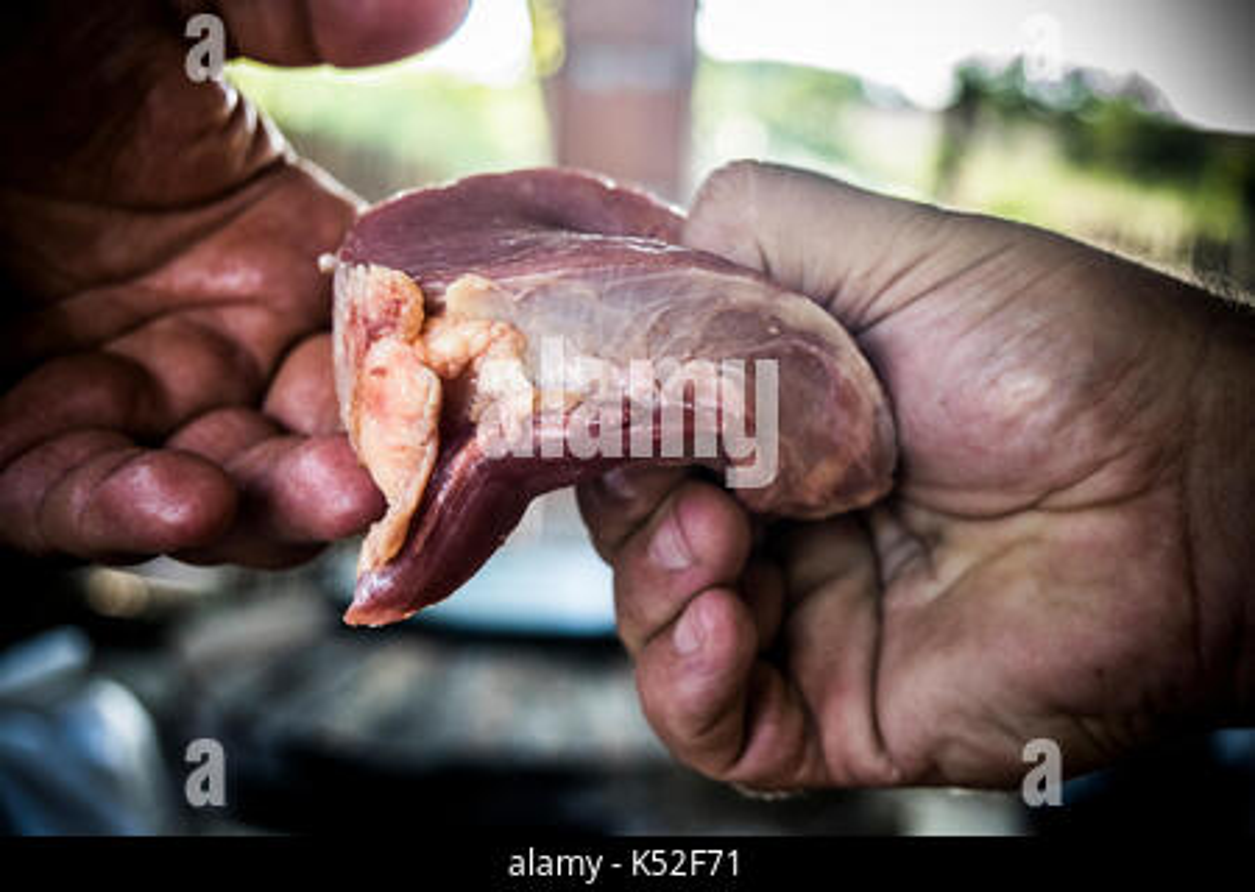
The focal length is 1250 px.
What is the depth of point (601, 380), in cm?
21.7
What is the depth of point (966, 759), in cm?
27.0
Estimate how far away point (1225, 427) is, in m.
0.243
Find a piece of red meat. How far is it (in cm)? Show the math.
Position in the image: (581, 299)
Endpoints: (336, 366), (871, 372)
Apparent size = √((871 − 336)² + (372 − 366)²) = 535 px
Real size ≈ 9.5 cm
Depth = focal length × real size / apparent size = 1250 × 9.5 / 535 = 22.2 cm
